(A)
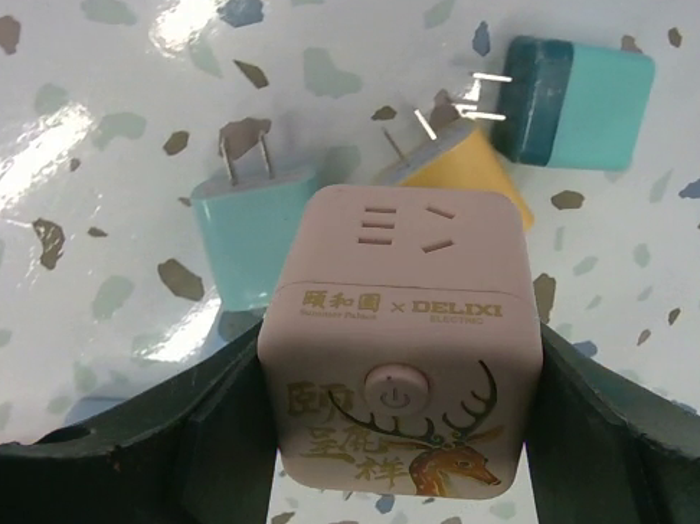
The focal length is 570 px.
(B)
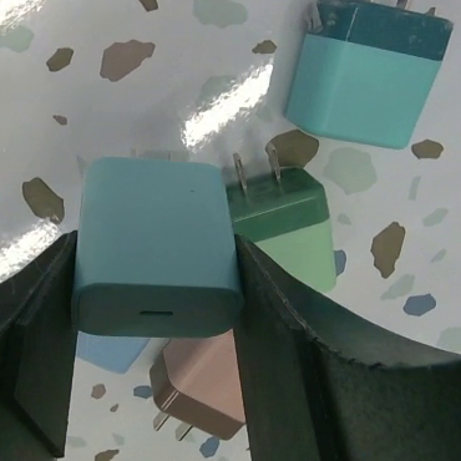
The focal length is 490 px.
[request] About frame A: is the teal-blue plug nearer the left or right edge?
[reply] right
